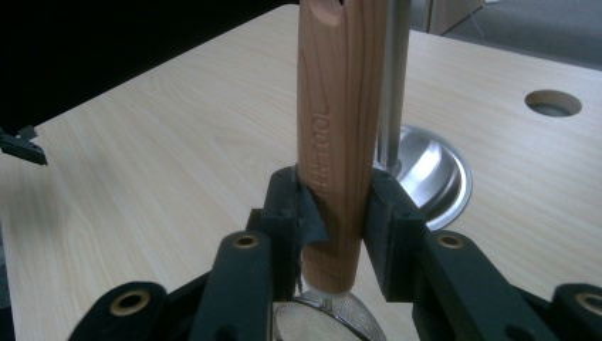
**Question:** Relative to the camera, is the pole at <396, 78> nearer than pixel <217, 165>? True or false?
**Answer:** True.

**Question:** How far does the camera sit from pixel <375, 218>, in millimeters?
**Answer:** The depth is 85 mm.

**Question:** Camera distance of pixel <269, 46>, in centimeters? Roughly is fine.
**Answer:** Close to 52 cm.

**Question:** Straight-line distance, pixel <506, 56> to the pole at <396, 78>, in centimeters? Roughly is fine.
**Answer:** It comes to 29 cm.

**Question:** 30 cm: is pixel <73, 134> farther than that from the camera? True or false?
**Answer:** True.

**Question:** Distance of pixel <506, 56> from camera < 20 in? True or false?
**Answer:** True.

